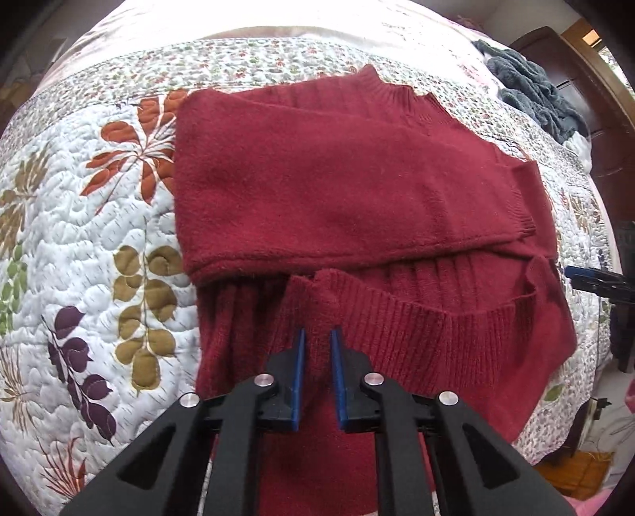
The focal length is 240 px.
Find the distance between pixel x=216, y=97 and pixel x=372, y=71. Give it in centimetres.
21.0 centimetres.
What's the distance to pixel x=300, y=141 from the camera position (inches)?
7.0 inches.
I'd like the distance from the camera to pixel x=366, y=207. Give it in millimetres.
177 millimetres.
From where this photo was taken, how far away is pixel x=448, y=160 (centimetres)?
22.9 centimetres.
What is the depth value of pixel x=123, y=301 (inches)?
4.7 inches.
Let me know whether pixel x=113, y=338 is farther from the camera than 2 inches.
Yes.
